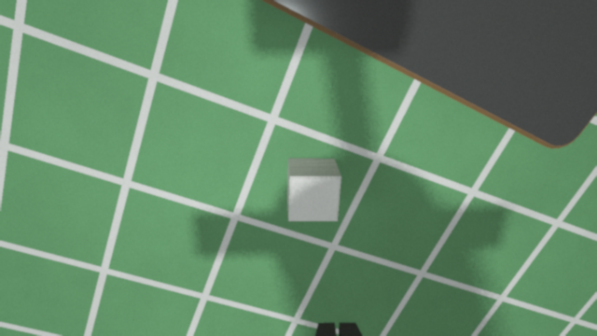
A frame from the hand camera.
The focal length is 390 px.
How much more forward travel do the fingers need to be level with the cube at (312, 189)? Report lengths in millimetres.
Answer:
Only counting the approach direction, the cube at (312, 189) is forward of the fingertip plane by 72 millimetres.
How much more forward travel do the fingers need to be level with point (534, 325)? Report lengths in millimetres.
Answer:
Only counting the approach direction, point (534, 325) is forward of the fingertip plane by 97 millimetres.
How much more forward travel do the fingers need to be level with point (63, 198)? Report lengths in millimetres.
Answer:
Only counting the approach direction, point (63, 198) is forward of the fingertip plane by 88 millimetres.
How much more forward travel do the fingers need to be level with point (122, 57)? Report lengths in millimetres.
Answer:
Only counting the approach direction, point (122, 57) is forward of the fingertip plane by 91 millimetres.
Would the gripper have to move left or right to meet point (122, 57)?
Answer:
Point (122, 57) lies to the gripper's left.
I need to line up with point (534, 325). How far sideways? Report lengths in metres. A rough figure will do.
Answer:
Relative to the jaws, the side-to-side position of point (534, 325) is 0.13 metres right.
